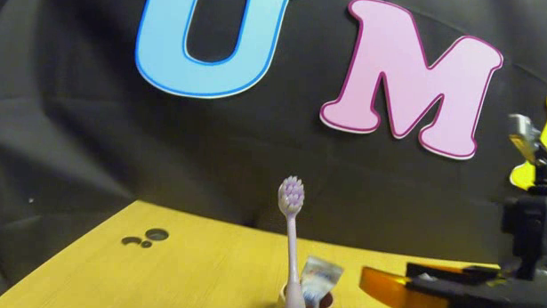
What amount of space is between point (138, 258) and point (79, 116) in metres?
0.40

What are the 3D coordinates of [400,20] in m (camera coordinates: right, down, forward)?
(0.227, -0.294, 0.444)

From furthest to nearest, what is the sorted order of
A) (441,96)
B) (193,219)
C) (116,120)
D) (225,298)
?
(193,219) → (116,120) → (441,96) → (225,298)

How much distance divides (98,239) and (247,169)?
364 millimetres

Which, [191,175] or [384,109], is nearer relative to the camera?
[384,109]

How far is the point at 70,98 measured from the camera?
539mm

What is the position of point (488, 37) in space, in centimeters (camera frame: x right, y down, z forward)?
(43.1, -29.9, 42.1)

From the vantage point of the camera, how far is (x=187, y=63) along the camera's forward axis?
1.673ft

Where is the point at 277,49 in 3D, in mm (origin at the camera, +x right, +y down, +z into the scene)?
(5, -218, 491)

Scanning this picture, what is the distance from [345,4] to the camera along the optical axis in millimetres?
452

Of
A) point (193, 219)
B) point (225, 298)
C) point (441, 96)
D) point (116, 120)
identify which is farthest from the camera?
point (193, 219)

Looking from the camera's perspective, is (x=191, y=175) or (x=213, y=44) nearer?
(x=213, y=44)

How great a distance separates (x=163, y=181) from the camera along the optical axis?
640 mm

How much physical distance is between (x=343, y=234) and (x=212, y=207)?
0.32 meters

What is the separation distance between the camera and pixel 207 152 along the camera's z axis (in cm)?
59.2

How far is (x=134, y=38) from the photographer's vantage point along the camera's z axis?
0.50 m

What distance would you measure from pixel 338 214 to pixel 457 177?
0.945 ft

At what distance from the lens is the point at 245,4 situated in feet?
1.53

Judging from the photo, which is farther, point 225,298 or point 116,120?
point 116,120

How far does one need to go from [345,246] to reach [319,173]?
240 millimetres

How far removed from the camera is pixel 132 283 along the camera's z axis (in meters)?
0.39

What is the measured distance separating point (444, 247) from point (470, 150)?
0.997 feet

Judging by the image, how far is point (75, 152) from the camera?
57.7 cm
